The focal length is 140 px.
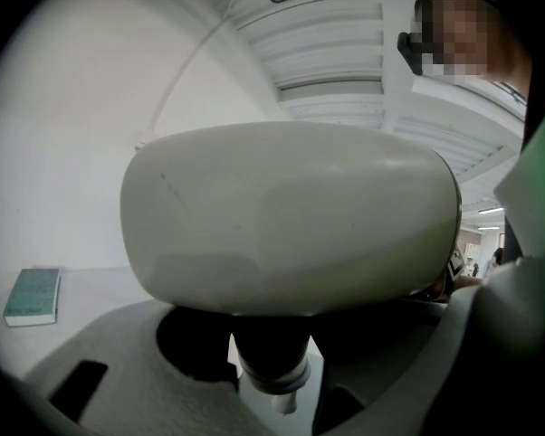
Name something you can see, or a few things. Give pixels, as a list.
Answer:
- book (32, 294)

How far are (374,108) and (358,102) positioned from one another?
0.227m

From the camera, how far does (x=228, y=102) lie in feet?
2.527

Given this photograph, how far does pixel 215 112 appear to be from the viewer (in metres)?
0.706

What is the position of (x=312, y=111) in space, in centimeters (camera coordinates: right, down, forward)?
(57.9, -149.8, 159.9)

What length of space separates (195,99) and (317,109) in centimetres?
163.7

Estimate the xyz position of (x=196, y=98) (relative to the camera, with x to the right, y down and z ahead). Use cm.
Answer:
(-43.6, -69.3, 56.5)

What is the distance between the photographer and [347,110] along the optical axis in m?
1.394

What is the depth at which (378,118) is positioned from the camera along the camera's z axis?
1320mm

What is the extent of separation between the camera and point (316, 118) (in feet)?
5.621

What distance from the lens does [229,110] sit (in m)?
0.802

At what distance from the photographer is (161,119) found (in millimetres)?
456

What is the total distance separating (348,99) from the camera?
1.040 m
